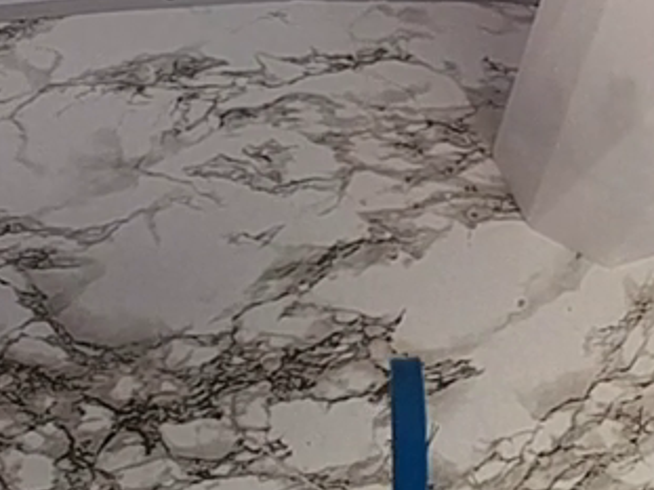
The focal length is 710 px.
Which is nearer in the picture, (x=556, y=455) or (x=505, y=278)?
(x=556, y=455)

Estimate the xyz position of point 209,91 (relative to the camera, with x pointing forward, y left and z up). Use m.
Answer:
(0.484, 0.083, 0.106)

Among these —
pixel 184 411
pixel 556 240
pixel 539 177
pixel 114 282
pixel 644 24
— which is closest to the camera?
pixel 644 24

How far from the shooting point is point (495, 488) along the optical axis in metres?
0.37

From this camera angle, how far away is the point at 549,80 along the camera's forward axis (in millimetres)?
385

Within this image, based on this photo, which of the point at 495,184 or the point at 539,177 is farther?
the point at 495,184

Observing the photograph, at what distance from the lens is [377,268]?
0.43 m

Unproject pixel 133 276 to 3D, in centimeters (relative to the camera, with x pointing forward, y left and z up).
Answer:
(40.5, 11.3, -1.9)

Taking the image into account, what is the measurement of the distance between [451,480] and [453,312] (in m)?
0.10

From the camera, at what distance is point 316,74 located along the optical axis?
1.666 ft

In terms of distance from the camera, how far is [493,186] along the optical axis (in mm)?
478

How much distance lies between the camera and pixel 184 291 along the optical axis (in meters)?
0.41

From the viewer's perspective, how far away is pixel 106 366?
375 millimetres

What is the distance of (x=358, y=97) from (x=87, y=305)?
24.0 centimetres

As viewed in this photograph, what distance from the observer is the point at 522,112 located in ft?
1.42

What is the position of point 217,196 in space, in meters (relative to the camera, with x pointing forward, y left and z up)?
(0.442, 0.069, 0.030)

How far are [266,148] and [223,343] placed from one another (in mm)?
141

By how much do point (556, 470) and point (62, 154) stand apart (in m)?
0.36

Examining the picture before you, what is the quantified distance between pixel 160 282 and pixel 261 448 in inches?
4.43

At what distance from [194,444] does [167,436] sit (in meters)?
0.01

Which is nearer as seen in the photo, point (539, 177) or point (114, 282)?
point (114, 282)

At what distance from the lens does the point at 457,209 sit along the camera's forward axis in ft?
1.52

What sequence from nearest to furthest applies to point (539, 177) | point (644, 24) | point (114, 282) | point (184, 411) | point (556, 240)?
point (644, 24) → point (184, 411) → point (114, 282) → point (539, 177) → point (556, 240)
